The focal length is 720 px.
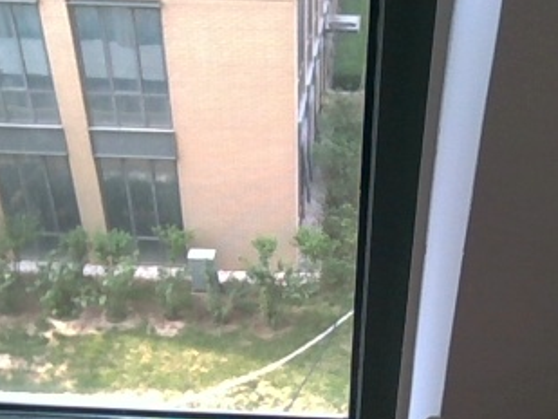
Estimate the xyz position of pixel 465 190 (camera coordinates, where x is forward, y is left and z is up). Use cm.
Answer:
(53.2, -13.9, 1.4)

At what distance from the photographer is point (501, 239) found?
0.518 metres

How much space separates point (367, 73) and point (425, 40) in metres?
0.133

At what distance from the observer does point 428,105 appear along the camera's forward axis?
0.677 metres

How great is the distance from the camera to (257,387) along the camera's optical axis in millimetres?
1102

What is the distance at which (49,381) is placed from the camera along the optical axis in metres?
1.156

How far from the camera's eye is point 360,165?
86.1 centimetres

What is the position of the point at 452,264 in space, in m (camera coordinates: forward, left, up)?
(0.574, -0.140, -0.044)

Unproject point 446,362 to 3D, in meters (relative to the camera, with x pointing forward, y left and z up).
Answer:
(0.581, -0.140, -0.126)

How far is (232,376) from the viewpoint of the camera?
1096 millimetres

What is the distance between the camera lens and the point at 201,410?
1.142 meters

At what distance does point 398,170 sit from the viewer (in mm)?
729

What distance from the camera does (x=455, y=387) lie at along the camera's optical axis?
1.919 feet
